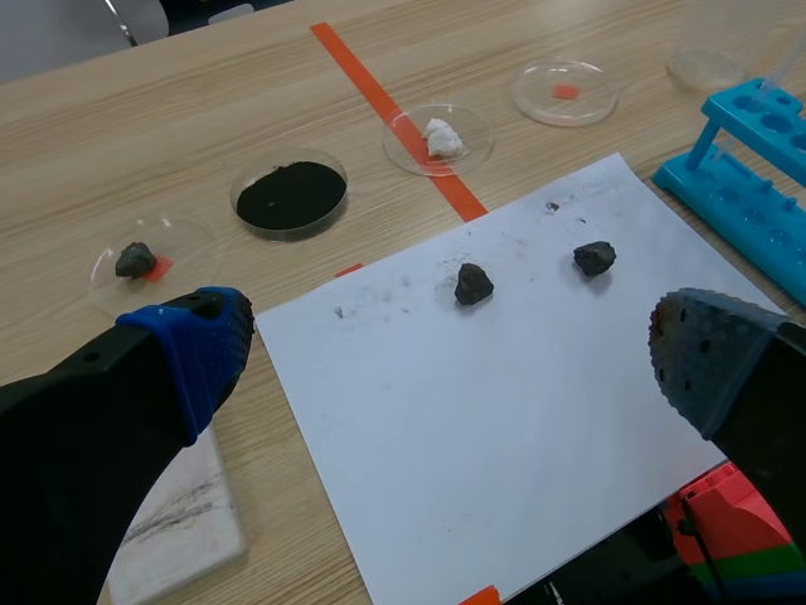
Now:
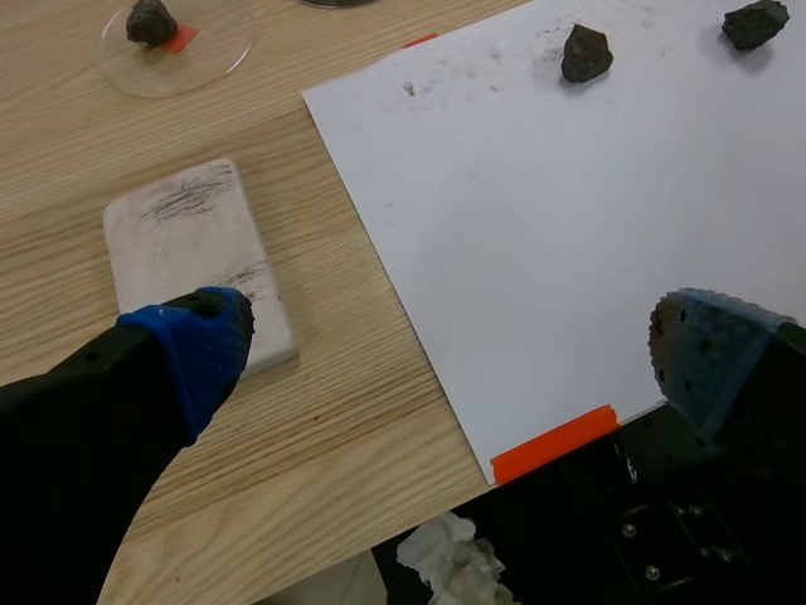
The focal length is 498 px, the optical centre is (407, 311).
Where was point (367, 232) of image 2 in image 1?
[304, 439]
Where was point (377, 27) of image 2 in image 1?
[315, 258]
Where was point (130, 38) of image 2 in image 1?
[117, 275]
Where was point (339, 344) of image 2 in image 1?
[280, 541]
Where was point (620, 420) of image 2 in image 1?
[503, 597]
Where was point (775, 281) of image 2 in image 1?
[618, 468]
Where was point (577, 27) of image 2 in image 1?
[464, 265]
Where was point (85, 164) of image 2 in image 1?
hidden
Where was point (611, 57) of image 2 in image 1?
[492, 286]
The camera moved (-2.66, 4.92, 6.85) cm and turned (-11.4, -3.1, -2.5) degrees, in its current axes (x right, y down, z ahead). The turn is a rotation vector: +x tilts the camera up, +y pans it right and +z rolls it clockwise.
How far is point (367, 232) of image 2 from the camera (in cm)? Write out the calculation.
In image 1: (304, 439)
Lens distortion: small
Without the rotation = (304, 439) rotated by (11.4, 3.1, 2.5) degrees = (331, 333)
Disparity in y = 333 - 232 = 101 px
Pixels from centre = 333 - 311 = 22 px
Depth = (focal length · move down - pixels from centre · move ahead) / disparity = (498 · 4.92 - 22 · 6.85) / 101 = (2450.16 - 150.7) / 101 = 2299.46 / 101 = 22.8 cm
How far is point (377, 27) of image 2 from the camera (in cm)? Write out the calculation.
In image 1: (315, 258)
Lens distortion: small
Without the rotation = (315, 258) rotated by (11.4, 3.1, 2.5) degrees = (344, 152)
Disparity in y = 152 - 27 = 125 px
Pixels from centre = 152 - 311 = -159 px
Depth = (focal length · move down - pixels from centre · move ahead) / disparity = (498 · 4.92 - (-159) · 6.85) / 125 = (2450.16 - (-1089.15)) / 125 = 3539.31 / 125 = 28.3 cm
